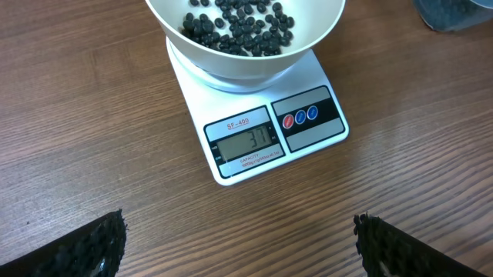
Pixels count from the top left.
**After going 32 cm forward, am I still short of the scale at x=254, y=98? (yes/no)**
no

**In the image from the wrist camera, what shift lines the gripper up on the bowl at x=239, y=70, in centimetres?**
left by 0.5, then up by 3.5

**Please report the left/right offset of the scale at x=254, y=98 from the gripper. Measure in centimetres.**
right by 0.7

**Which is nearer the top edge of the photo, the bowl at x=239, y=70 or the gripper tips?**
the bowl at x=239, y=70

